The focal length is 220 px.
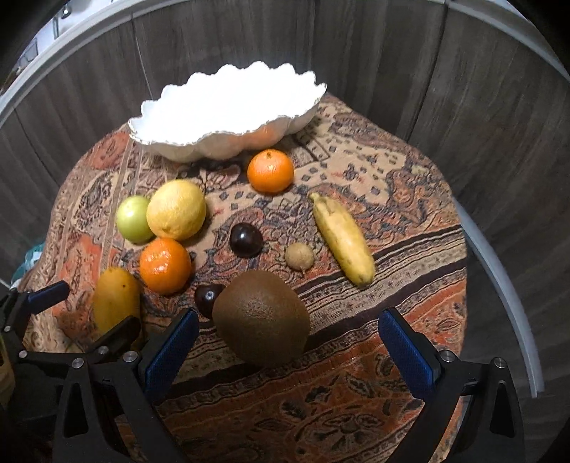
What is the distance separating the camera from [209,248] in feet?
0.624

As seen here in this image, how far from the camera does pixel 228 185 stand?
23.0 centimetres

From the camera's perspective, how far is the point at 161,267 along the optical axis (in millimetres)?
145

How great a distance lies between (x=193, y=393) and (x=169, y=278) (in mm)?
90

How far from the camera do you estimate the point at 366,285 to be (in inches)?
6.24

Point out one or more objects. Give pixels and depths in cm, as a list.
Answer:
- small brown fruit (300, 256): 16.7 cm
- white scalloped bowl (224, 121): 29.9 cm
- kiwi (261, 317): 11.7 cm

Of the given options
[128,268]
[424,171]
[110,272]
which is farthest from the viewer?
[424,171]

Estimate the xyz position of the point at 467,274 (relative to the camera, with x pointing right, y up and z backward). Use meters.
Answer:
(0.333, -0.054, -0.306)

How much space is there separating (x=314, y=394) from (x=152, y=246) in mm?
167

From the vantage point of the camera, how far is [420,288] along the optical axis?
16.9cm

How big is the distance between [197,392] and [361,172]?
10.47 inches

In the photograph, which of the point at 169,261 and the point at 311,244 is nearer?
the point at 169,261

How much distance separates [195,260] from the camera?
0.183 meters

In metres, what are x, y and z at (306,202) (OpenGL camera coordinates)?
(0.018, 0.043, -0.218)

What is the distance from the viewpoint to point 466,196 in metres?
0.267

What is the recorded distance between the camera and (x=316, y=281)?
0.574ft

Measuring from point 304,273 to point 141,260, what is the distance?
5.27 inches

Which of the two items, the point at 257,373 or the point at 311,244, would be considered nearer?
the point at 257,373
